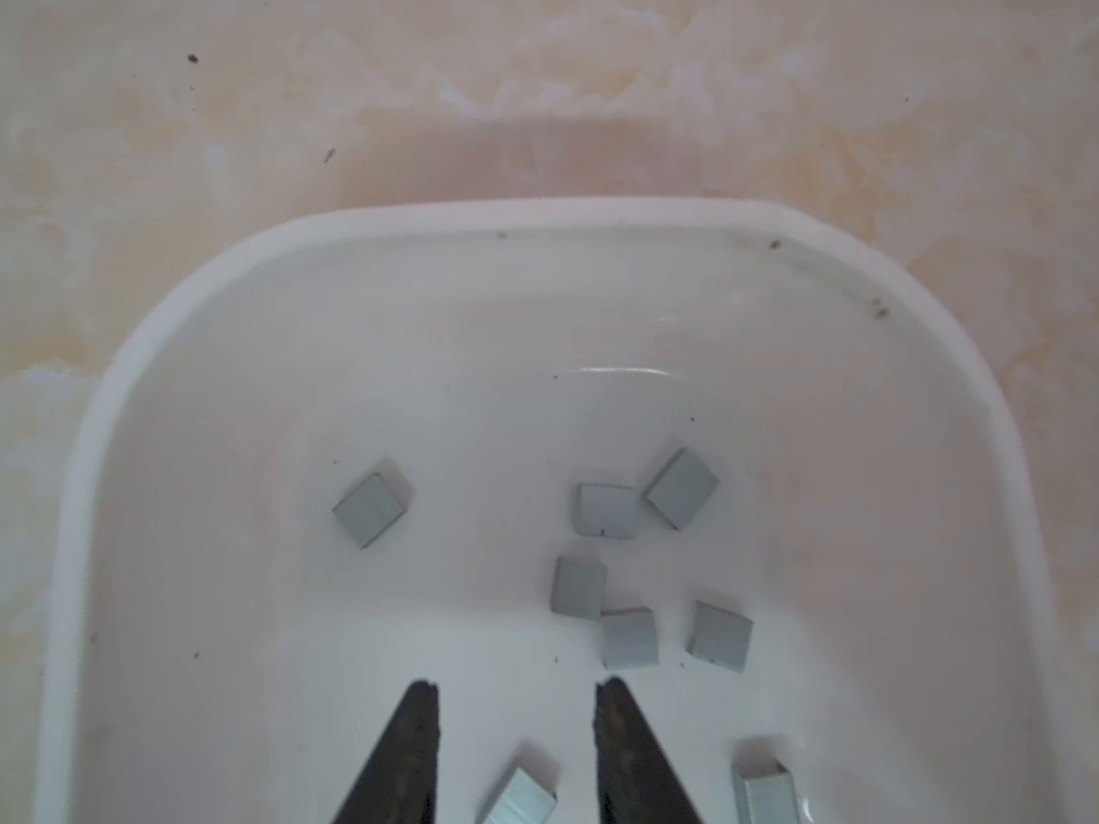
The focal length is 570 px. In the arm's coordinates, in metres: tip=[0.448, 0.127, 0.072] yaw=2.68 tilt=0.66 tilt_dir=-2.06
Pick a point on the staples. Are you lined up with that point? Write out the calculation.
Staples: at (516, 814)
Going straight down, the gripper lands at: (503, 638)
Error right in the picture ≈ 0.003 m
Error up in the picture ≈ -0.039 m
Picture right, in the arm's axes = (cos(yaw), sin(yaw)) = (cos(2.68), sin(2.68)) = (-0.895, 0.445)
Picture up, in the arm's axes = (-sin(yaw), cos(yaw)) = (-0.445, -0.895)
Move = error right × picture right + error up × picture up = 0.003 × (-0.895, 0.445) + (-0.039) × (-0.445, -0.895) = (0.015, 0.036) m
New position = tip + move = (0.448, 0.127) + (0.015, 0.036) = (0.463, 0.163) m
Length of the move = √(0.015² + 0.036²) = 0.039 m
Lined up (within 0.02 m)? 0.039 ≥ 0.02, so no
